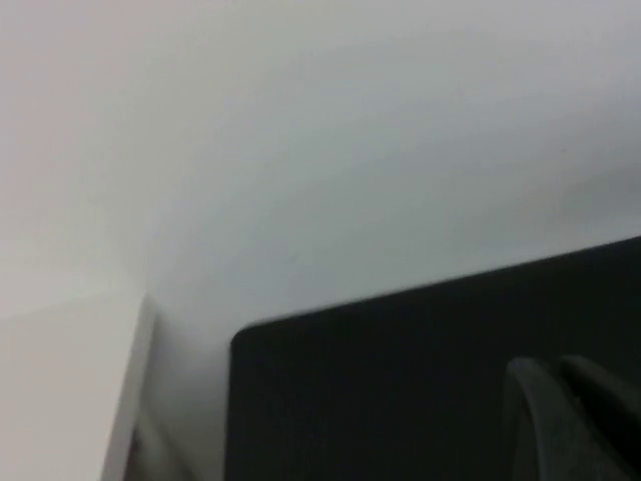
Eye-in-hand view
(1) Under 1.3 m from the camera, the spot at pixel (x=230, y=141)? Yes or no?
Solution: Yes.
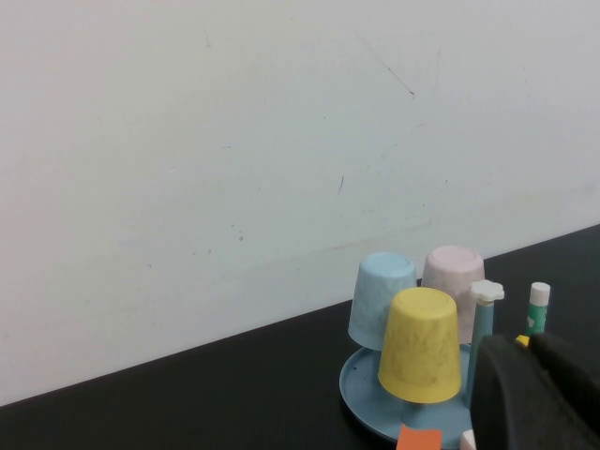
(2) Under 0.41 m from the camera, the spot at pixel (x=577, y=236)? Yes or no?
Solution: No.
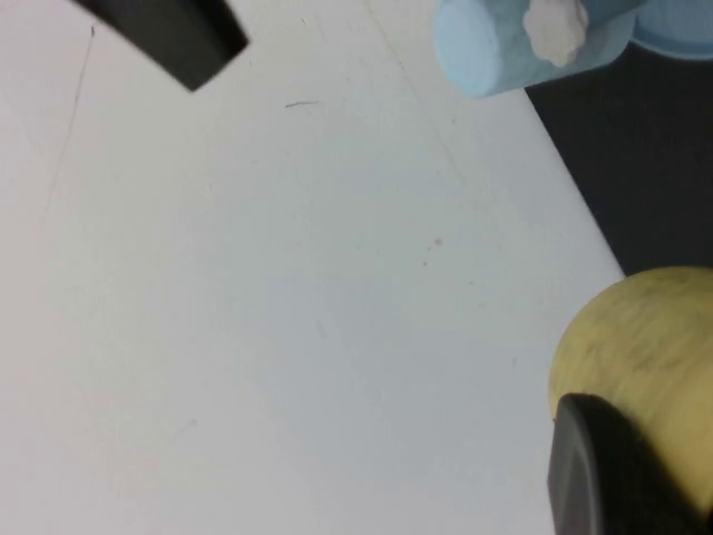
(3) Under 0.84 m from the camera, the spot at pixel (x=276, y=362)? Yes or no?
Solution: Yes.
